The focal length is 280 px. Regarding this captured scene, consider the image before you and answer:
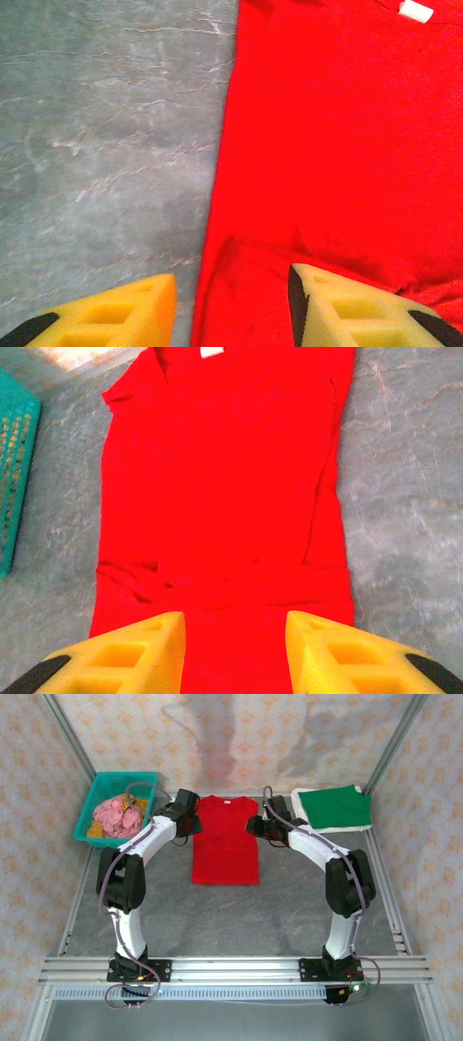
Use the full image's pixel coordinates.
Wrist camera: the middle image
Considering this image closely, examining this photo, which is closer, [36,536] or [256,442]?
[256,442]

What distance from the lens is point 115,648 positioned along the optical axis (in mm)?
70

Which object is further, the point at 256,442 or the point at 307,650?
the point at 256,442

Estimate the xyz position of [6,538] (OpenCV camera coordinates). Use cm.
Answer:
(-32.3, 2.8, 39.7)

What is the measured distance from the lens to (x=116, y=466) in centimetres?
31.1

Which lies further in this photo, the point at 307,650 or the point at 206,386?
the point at 206,386

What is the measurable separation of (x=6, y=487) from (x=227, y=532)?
361mm

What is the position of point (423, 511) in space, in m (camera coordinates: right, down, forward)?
(0.119, -0.004, 0.177)

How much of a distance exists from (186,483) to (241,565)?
9.5 centimetres

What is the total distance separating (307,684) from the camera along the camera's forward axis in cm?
6.9

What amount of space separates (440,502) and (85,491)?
363 mm

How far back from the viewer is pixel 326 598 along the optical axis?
0.630ft

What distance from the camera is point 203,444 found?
0.863 ft

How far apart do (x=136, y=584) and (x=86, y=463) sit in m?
0.192

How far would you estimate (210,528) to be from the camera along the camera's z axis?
0.240 meters

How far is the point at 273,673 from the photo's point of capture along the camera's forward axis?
19.6 centimetres

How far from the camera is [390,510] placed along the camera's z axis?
186mm
